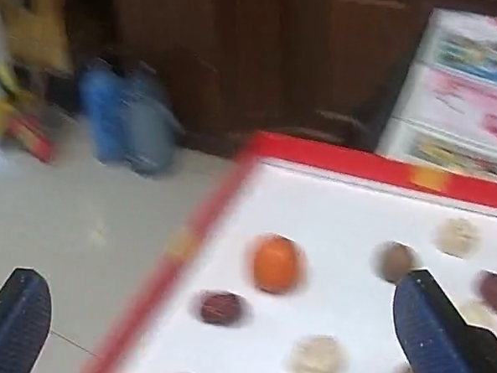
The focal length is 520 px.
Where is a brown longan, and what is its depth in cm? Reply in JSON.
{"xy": [397, 261], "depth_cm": 29.2}
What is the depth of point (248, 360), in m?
0.258
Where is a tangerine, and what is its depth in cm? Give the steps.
Position in the image: (276, 262)
Opposite edges: (276, 235), (276, 294)
Size in pixels = 294 - 235 = 59 px
Actual size ≈ 3.5 cm
Distance from the camera = focal length × actual size / size in pixels = 520 × 3.5 / 59 = 30.8 cm
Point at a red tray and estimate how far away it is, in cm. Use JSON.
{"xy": [404, 170], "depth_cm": 36.6}
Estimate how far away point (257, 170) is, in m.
0.403
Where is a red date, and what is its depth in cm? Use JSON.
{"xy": [221, 308], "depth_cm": 27.2}
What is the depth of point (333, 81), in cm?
164.5
